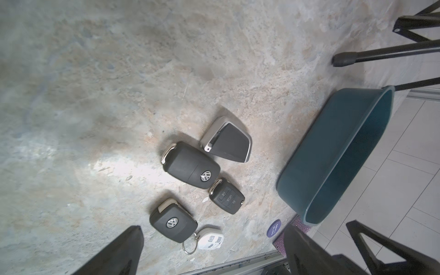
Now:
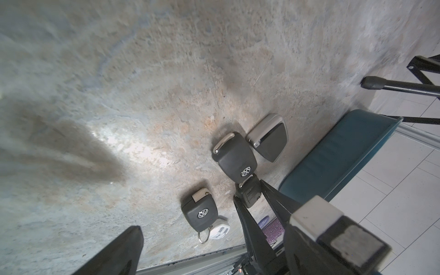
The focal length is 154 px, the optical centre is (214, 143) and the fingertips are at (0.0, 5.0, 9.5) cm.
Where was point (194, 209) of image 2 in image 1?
[160, 219]
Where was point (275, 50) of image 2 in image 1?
[193, 63]
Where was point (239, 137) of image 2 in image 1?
[181, 145]
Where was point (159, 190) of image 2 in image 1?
[121, 205]
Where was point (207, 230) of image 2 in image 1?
[192, 240]
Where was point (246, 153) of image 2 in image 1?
[195, 159]
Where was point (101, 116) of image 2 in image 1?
[39, 152]
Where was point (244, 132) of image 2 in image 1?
[195, 140]
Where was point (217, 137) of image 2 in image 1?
[164, 150]
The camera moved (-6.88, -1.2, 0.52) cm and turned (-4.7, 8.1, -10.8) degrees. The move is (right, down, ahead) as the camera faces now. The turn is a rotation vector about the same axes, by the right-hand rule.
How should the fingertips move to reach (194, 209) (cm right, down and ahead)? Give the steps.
In image 1: (160, 219)
Lens distortion: small
Corrected for the turn = (160, 219) rotated by (4.7, -8.1, 10.8) degrees = (124, 195)
Parallax in x = 124 - 194 = -70 px
Pixels from centre = 124 - 214 = -90 px
Depth = (focal length · move right - pixels from centre · move ahead) / parallax = (154 · (-6.88) - (-90) · 0.52) / (-70) = (-1059.52 - (-46.8)) / (-70) = -1012.72 / (-70) = 14.5 cm
Right of the camera ≈ -1.8 cm
Down from the camera ≈ 5.7 cm
From the fingertips = (right, down, depth) - fingertips = (-1.8, 5.7, 14.5) - (0.0, 5.0, 9.5) = (-1.8, 0.7, 5.0) cm
Between the fingers? no
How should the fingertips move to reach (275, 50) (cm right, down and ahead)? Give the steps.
In image 1: (193, 63)
Lens distortion: small
Corrected for the turn = (193, 63) rotated by (4.7, -8.1, 10.8) degrees = (187, 39)
Parallax in x = 187 - 275 = -88 px
Pixels from centre = 187 - 214 = -27 px
Depth = (focal length · move right - pixels from centre · move ahead) / parallax = (154 · (-6.88) - (-27) · 0.52) / (-88) = (-1059.52 - (-14.04)) / (-88) = -1045.48 / (-88) = 11.9 cm
Right of the camera ≈ 4.8 cm
Down from the camera ≈ -6.8 cm
From the fingertips = (right, down, depth) - fingertips = (4.8, -6.8, 11.9) - (0.0, 5.0, 9.5) = (4.8, -11.8, 2.4) cm
Between the fingers? no
